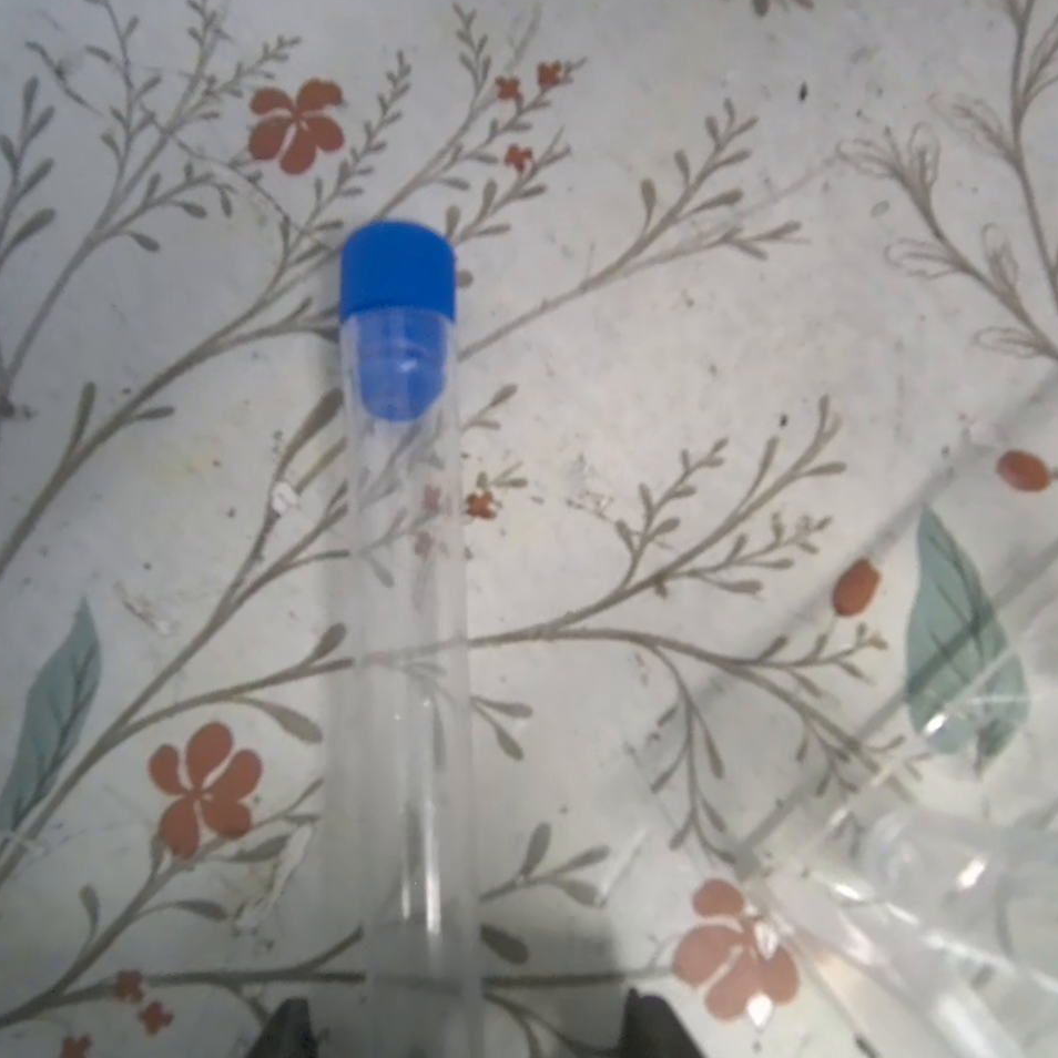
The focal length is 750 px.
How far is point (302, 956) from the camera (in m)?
0.099
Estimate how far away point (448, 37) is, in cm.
11.2
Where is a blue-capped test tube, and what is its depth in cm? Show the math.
Pixel: (405, 713)
Edges: (341, 754), (470, 749)
Size in the image = √((470 − 341)² + (754 − 749)²) = 129 px
Real size ≈ 1.8 cm
Depth = focal length × real size / size in the image = 750 × 1.8 / 129 = 10.5 cm
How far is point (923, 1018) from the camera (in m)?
0.102
